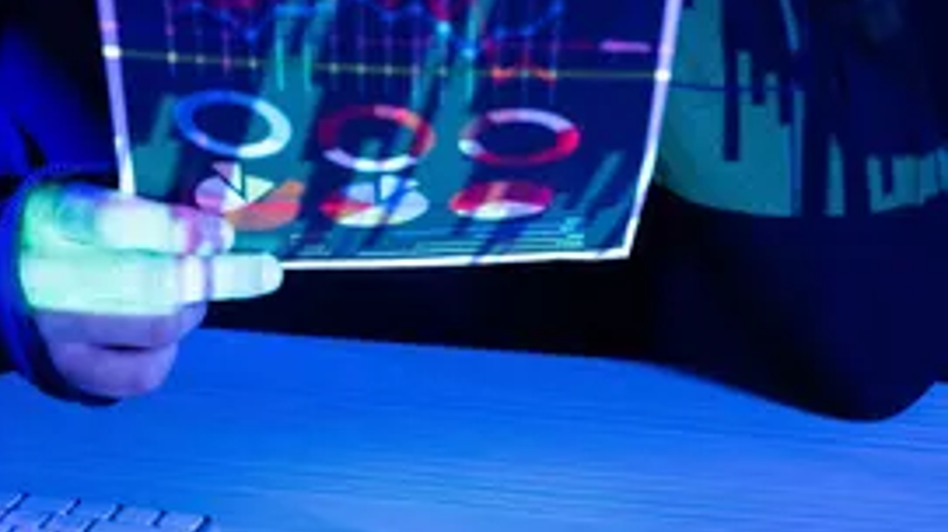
distance from camera to the paper with charts?
5.1 ft
What's the straight distance from the point at <704, 194> over to the point at <414, 124>?
0.5 ft
What distance separates the point at <704, 194> from the camera?
5.0 ft
